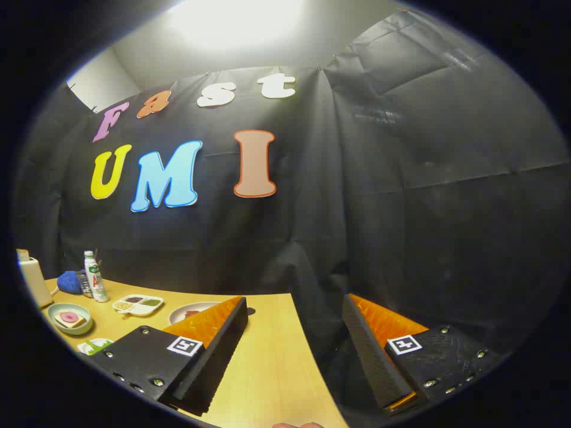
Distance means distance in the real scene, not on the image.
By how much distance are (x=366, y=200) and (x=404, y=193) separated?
0.532ft

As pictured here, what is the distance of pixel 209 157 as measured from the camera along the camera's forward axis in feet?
2.034

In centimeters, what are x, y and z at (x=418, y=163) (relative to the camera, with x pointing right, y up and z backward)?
(49.2, 22.5, -58.6)

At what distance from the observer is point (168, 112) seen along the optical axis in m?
0.621

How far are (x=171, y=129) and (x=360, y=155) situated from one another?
745 mm

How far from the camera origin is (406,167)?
1.981 ft

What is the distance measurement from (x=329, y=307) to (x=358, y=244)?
281mm

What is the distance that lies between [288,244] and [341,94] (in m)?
0.727

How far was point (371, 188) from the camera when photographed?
625mm

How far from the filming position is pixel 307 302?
58.8cm

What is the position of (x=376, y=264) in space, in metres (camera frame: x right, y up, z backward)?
(0.309, -0.195, -0.591)

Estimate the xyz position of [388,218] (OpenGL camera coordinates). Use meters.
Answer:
(0.358, -0.015, -0.611)

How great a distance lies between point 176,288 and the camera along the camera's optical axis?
54.3 centimetres

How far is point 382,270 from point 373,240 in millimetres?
129

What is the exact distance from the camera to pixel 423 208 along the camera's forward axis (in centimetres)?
55.7

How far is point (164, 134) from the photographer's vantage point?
1.997ft

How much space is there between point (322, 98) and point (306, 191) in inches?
18.35

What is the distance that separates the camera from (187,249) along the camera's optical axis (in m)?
0.571
